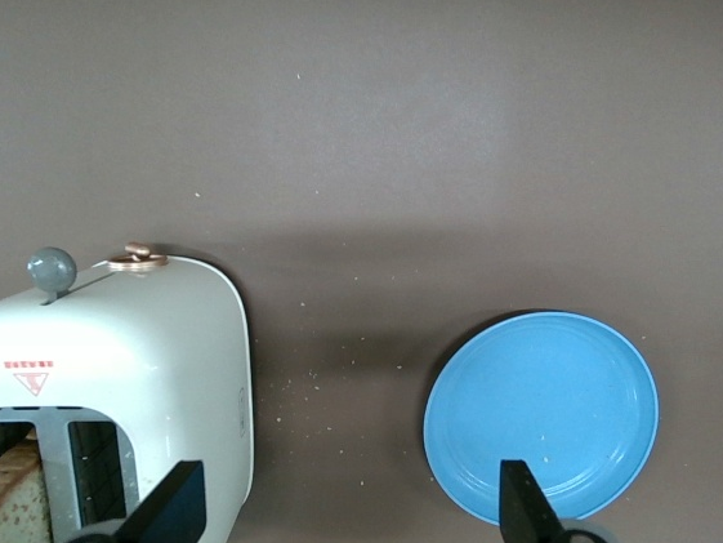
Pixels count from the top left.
- Estimate the real-world distance between the spot at (714,66) and the spot at (307,446).
A. 0.27 meters
B. 0.45 meters
- B
- Estimate the real-world distance between the spot at (291,34) and the spot at (701,386).
A. 0.91 meters
B. 0.45 meters
C. 0.64 meters
D. 1.30 meters
- B
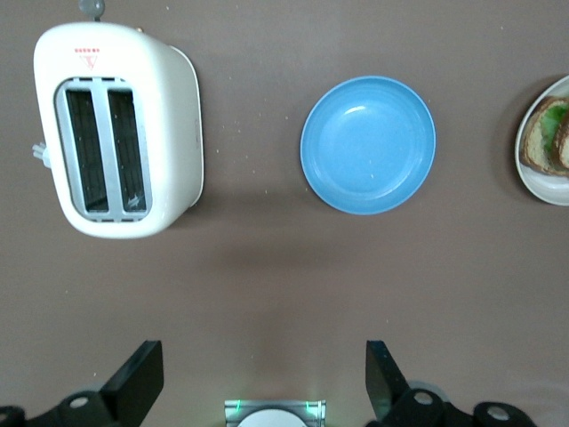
- Estimate the real-world distance between the spot at (177,181) and the spot at (375,218).
A. 0.18 meters
B. 0.32 meters
- B
- Estimate the real-world distance between the spot at (102,39) and the spot at (127,315).
A. 0.26 meters
B. 0.45 meters
C. 0.15 meters
- B
